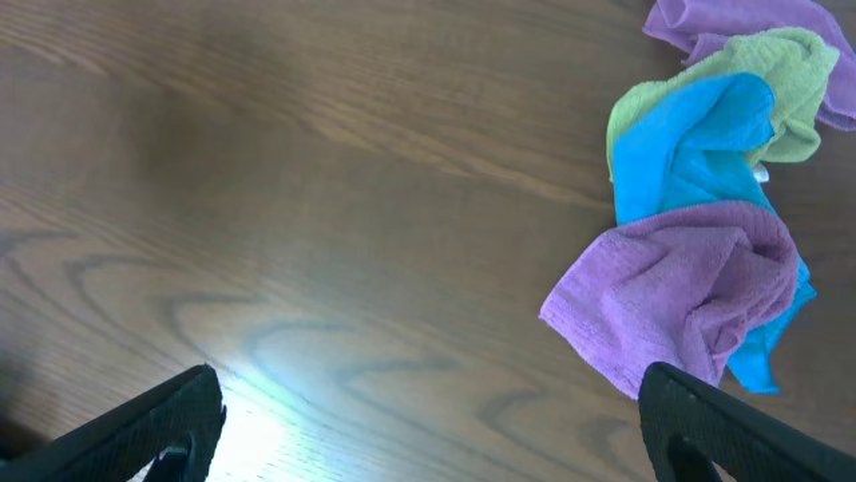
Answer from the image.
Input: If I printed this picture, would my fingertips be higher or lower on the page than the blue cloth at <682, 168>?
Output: Lower.
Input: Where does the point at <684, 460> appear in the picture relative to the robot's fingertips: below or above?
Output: Below.
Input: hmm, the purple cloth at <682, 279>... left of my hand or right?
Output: Right.
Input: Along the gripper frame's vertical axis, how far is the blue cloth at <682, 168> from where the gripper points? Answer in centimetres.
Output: Down by 3.1 centimetres.
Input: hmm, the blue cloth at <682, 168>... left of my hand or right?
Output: Right.
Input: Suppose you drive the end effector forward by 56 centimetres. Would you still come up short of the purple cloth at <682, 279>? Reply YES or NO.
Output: NO.
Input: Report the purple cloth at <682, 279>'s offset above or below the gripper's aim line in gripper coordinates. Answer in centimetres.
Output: Down by 10.4 centimetres.
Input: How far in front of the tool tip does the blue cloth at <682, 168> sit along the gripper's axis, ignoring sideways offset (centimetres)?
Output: 30.5 centimetres.
